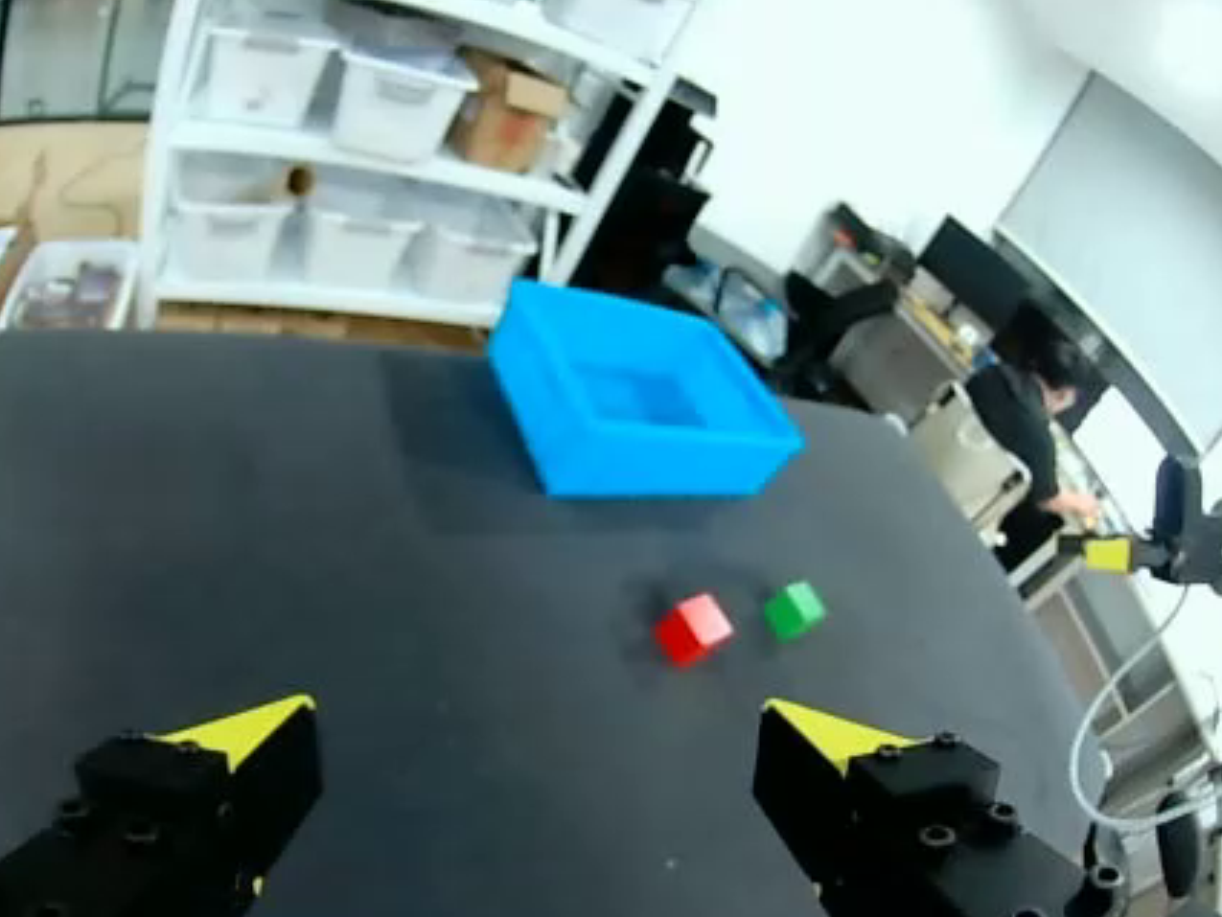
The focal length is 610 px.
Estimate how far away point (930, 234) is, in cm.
252.8
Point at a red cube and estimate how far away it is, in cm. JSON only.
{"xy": [694, 628], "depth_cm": 34.5}
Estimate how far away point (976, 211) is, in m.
2.457
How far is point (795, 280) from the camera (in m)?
2.454
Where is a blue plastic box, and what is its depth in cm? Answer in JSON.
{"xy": [636, 401], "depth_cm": 54.0}
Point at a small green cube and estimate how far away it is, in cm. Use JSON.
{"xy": [795, 607], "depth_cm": 40.2}
